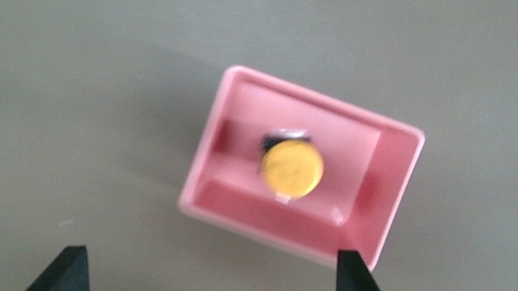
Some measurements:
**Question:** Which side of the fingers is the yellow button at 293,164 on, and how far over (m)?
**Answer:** 0.045 meters to the right.

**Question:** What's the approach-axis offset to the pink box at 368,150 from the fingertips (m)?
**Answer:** 0.200 meters more.

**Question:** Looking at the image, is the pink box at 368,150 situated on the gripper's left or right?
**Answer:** Pretty sure it's right.

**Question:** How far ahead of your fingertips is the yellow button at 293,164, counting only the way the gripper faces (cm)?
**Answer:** 11.9 centimeters.

